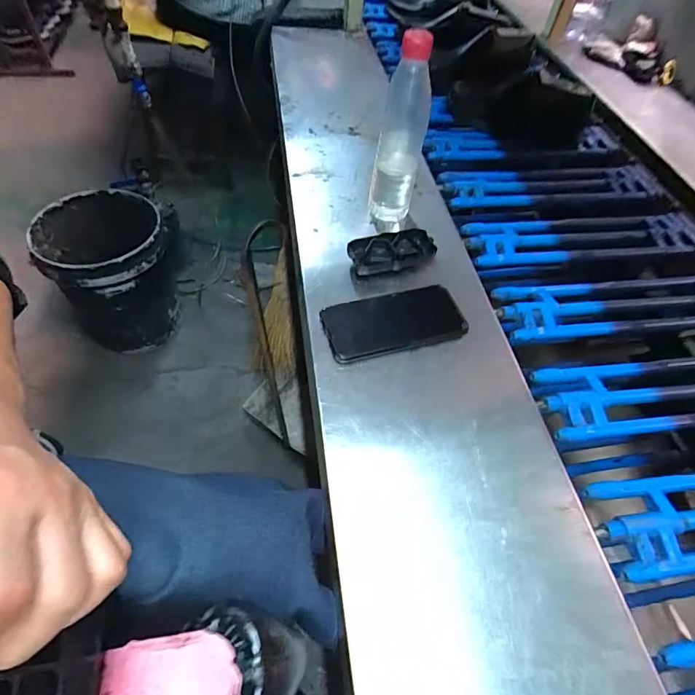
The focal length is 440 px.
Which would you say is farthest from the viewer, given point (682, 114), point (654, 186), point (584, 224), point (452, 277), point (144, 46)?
point (144, 46)

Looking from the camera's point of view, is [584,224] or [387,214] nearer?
[387,214]

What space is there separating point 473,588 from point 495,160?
767mm

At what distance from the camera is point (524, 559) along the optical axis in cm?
37.8

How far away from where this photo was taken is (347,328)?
50.1 centimetres

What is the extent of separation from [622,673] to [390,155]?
23.50 inches

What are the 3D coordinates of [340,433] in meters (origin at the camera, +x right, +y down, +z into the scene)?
(-0.007, 0.085, 0.436)

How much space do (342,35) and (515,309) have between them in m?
0.882

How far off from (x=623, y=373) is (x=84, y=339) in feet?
4.536

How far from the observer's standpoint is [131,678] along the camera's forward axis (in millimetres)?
230

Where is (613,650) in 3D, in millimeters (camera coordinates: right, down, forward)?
(208, 238, 342)

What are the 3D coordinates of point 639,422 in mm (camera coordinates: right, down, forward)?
(345, 89, 516)

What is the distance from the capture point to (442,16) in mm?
1112

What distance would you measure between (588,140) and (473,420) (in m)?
0.790

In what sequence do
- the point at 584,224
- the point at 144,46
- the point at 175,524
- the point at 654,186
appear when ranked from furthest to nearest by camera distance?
the point at 144,46 > the point at 654,186 > the point at 584,224 > the point at 175,524

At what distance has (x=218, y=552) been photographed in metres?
0.303

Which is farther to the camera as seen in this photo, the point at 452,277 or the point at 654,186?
the point at 654,186

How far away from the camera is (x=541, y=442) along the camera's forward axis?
44.3 cm

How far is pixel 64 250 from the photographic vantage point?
1.203 m

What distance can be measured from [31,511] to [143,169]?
1359 millimetres

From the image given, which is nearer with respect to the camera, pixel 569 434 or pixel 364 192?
pixel 569 434

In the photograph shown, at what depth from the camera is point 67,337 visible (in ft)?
4.304

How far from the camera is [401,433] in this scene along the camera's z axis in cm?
44.3
